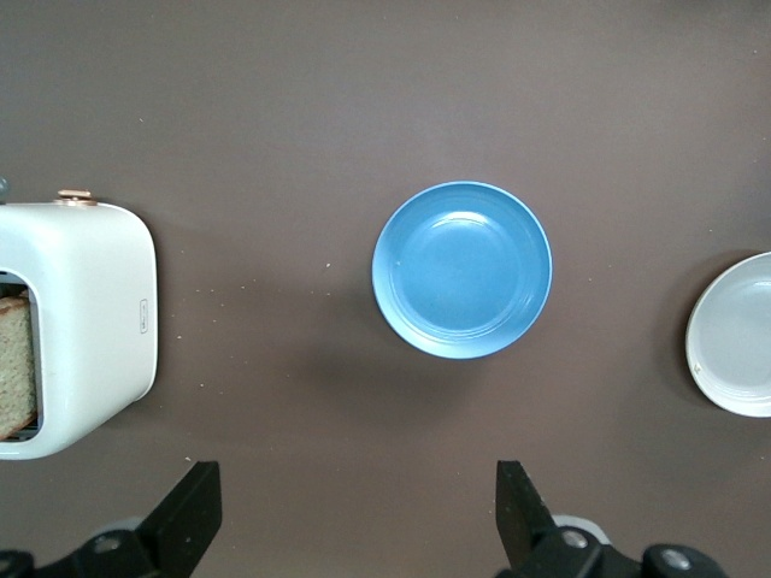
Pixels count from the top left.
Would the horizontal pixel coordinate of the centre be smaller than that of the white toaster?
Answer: no
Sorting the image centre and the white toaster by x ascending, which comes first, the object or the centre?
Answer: the object
